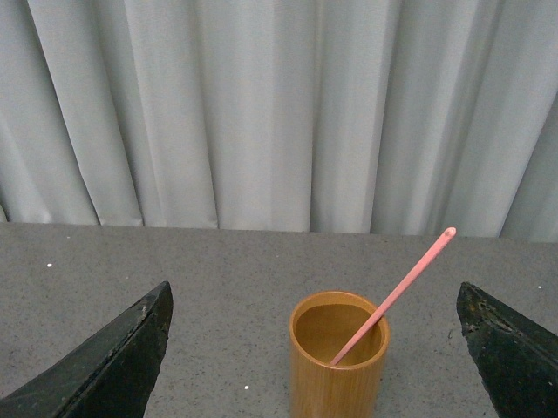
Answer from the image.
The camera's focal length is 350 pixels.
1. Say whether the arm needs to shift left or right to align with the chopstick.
right
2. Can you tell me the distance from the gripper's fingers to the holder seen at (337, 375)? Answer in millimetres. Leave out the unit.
194
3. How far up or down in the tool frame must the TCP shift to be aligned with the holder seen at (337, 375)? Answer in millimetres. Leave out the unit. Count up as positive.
-168
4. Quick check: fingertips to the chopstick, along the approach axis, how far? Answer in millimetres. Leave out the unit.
131
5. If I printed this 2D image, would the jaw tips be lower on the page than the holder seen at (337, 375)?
no
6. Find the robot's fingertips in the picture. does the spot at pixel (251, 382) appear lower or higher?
lower
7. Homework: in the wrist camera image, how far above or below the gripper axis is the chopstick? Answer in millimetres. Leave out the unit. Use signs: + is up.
-123
